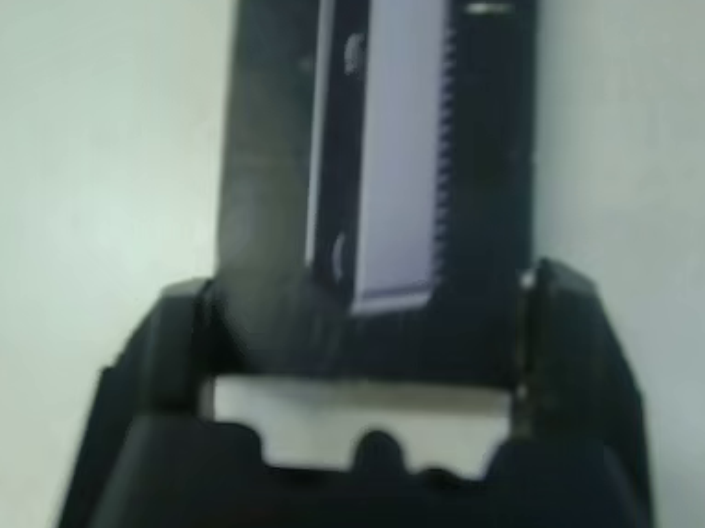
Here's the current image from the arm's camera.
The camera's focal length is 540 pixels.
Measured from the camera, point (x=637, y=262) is 0.122 m away.
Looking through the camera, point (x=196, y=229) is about 0.131 m away.
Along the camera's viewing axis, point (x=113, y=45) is 0.144 m out.
